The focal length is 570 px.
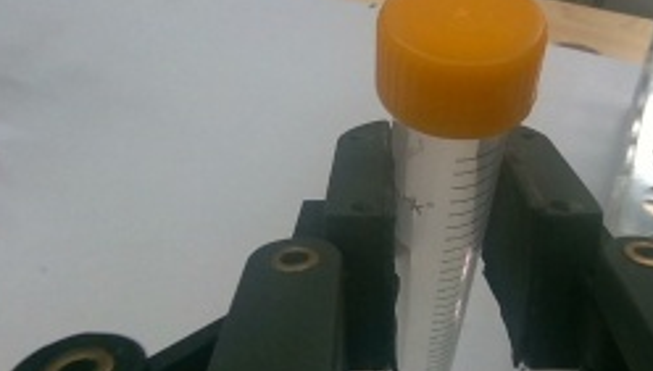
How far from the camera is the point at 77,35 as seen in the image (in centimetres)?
43.4

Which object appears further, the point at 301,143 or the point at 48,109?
the point at 48,109

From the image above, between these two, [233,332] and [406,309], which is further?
[406,309]

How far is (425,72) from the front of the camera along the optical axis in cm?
6.0

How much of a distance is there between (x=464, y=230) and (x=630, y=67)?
0.33m

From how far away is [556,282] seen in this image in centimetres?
7.5

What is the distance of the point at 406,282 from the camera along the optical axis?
0.10 m

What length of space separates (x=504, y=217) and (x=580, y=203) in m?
0.01

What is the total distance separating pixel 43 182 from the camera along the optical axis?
1.073ft

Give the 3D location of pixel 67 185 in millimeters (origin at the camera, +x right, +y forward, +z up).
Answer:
(-137, 324, 0)

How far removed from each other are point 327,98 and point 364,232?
0.29 meters

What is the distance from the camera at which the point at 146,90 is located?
1.243 ft

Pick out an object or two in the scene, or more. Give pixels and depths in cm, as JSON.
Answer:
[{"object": "orange-capped tube", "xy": [446, 188], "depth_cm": 7.8}, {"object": "matt orange cap", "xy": [462, 53], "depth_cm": 5.9}]

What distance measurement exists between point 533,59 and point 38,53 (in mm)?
429

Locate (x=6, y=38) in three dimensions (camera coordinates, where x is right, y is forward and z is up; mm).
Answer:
(-228, 440, 106)

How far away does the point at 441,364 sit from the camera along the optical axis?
123 millimetres

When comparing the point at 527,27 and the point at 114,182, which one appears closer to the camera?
the point at 527,27

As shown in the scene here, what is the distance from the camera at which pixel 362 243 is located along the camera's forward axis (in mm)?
77
